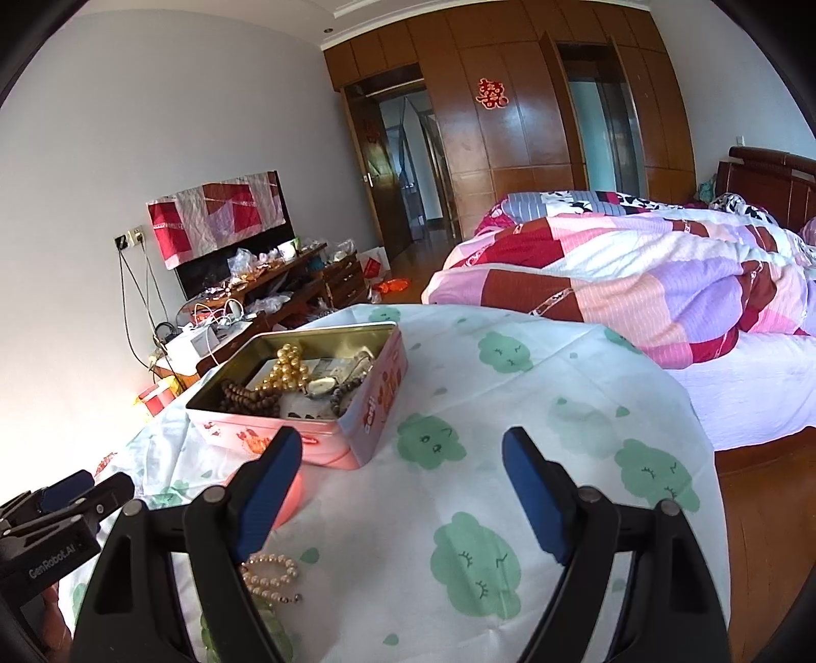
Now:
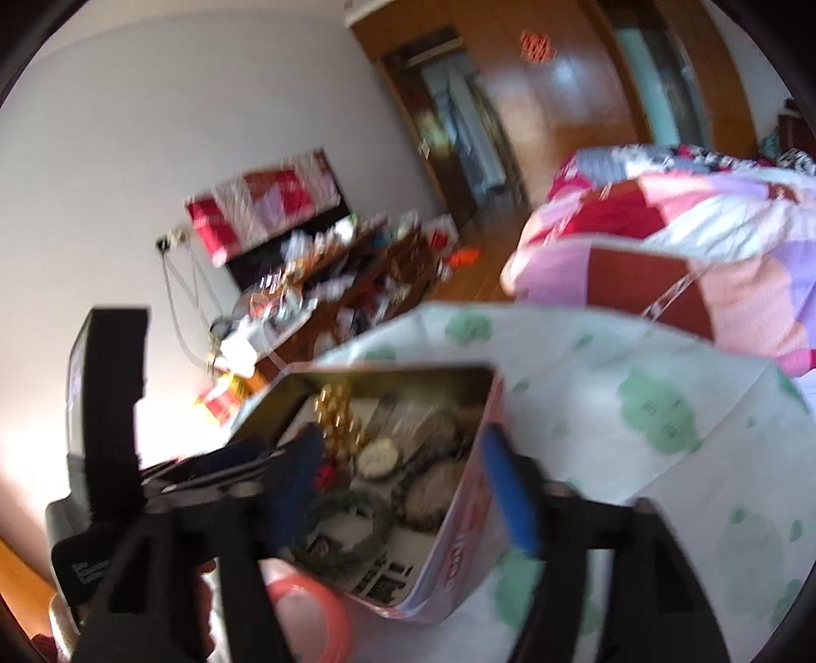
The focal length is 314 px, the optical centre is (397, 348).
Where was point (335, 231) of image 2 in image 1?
[279, 249]
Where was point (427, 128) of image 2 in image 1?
[375, 159]
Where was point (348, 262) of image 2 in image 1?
[286, 282]
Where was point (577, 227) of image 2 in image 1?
[488, 258]
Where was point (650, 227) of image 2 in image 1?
[550, 257]
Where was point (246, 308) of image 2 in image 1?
[189, 315]
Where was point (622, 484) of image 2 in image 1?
[475, 390]
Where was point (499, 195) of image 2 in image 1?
[434, 230]
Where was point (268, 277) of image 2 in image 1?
[212, 289]
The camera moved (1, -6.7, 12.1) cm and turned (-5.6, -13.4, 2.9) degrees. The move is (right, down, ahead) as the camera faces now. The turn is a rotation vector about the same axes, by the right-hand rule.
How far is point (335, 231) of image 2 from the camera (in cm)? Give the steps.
Match in image 1: (279, 249)
Lens distortion: too large to triangulate
Depth ≈ 148.8 cm
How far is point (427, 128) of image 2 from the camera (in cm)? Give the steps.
Match in image 1: (375, 159)
Lens distortion: too large to triangulate
Depth ≈ 270.2 cm
